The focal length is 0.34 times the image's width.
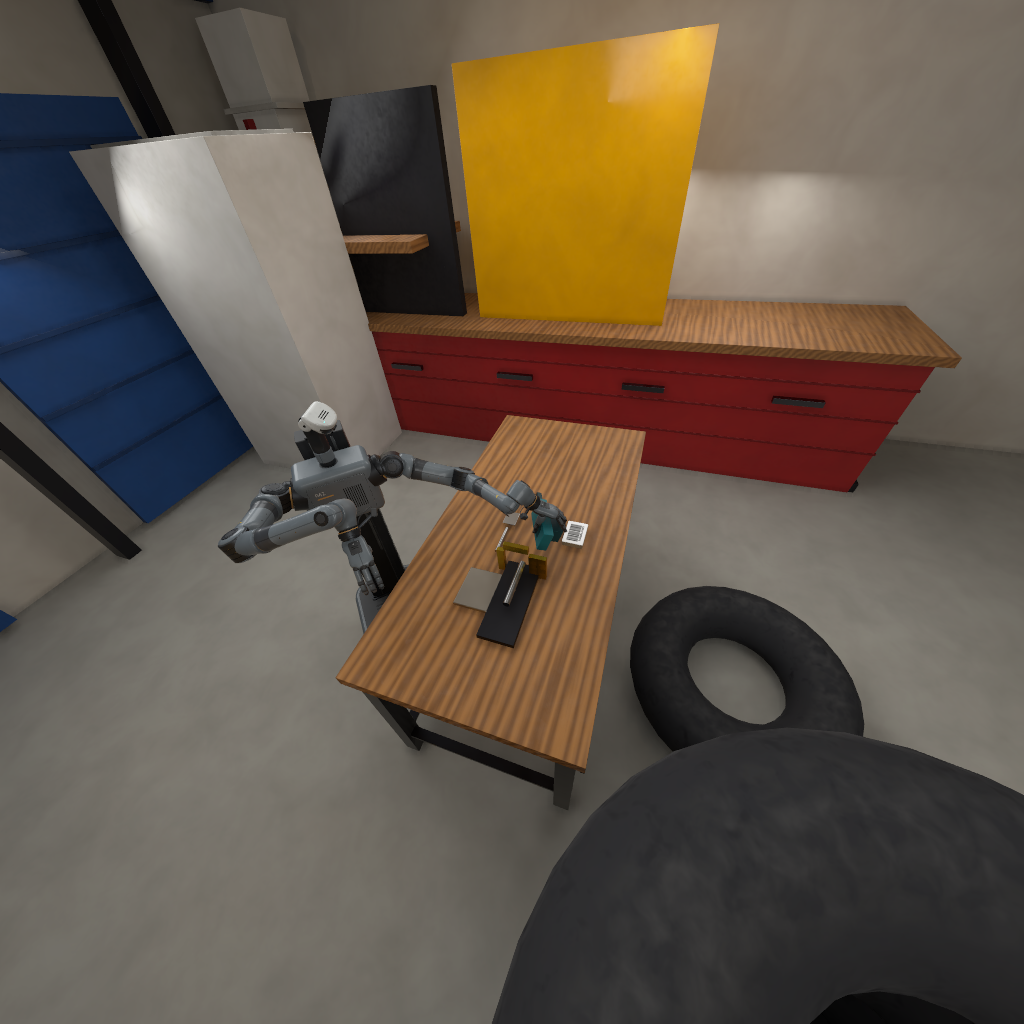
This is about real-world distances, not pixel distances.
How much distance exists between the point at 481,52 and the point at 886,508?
4207mm

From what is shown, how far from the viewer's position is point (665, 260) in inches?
99.15

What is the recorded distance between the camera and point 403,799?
5.750 ft

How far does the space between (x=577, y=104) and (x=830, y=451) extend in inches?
106.96

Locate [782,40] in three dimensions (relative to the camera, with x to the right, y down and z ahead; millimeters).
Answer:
(1519, -2648, 2198)

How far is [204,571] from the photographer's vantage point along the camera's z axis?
2806 millimetres

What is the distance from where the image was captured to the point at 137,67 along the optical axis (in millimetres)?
2492

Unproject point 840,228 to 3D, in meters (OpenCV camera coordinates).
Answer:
(2.201, -1.900, 2.622)

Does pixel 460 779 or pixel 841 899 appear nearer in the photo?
pixel 841 899

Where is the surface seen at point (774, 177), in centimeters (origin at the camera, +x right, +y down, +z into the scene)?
(171.9, -219.1, 256.2)

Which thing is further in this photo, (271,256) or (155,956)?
(271,256)

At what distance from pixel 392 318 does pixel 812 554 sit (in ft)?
11.845

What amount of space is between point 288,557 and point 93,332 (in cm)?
196.2

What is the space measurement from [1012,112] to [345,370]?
4270 mm

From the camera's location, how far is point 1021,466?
3.037 metres

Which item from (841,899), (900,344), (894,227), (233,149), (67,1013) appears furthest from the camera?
(894,227)

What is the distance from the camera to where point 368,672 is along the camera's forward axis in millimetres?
1326

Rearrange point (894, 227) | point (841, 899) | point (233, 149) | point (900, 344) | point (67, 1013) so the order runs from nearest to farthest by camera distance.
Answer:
1. point (841, 899)
2. point (67, 1013)
3. point (233, 149)
4. point (900, 344)
5. point (894, 227)

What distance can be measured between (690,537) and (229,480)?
3955 millimetres

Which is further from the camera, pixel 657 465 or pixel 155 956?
pixel 657 465

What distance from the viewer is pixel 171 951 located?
1.461m

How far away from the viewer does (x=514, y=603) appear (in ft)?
4.790

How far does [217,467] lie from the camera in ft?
11.767
